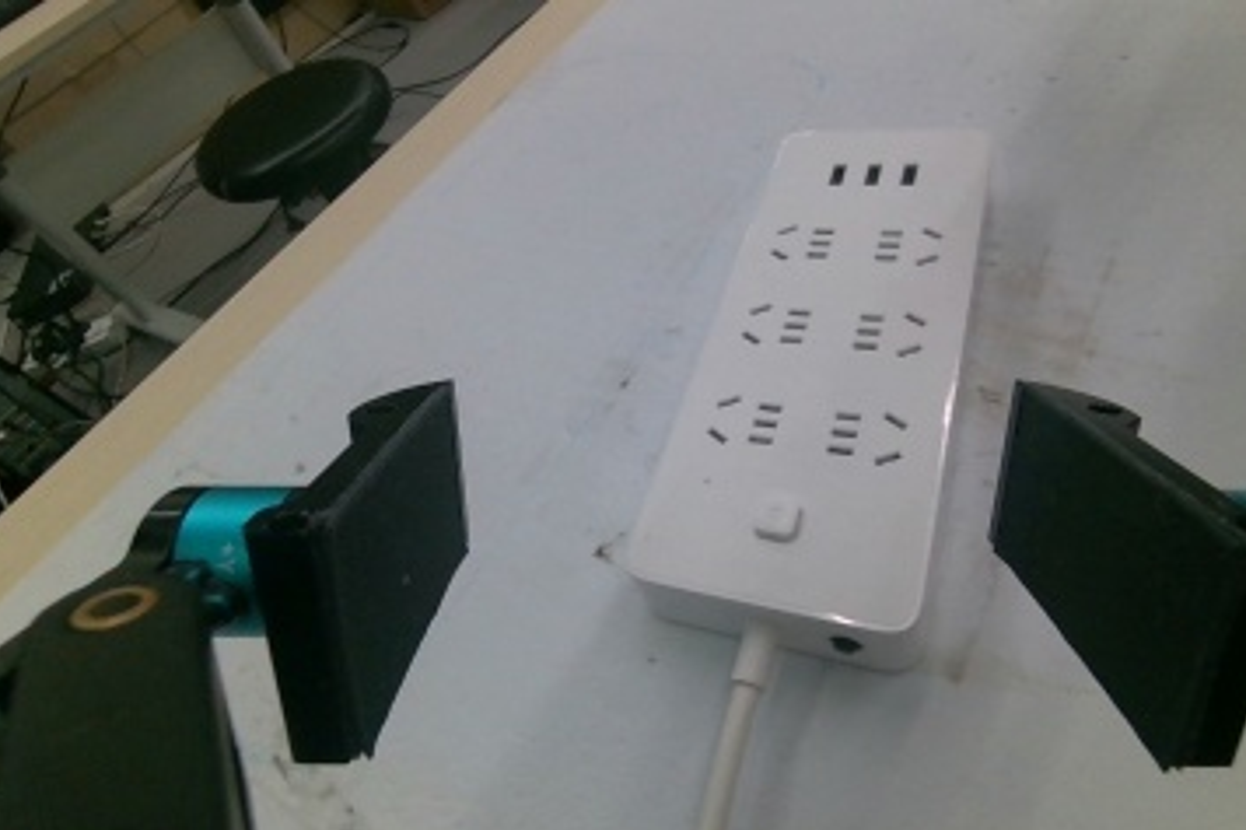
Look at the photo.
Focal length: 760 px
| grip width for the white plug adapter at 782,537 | 83 mm. |
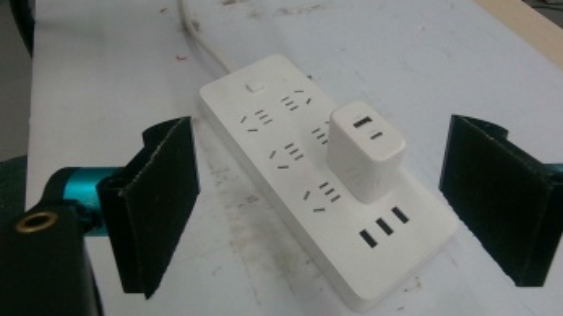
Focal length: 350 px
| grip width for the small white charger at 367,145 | 58 mm. |
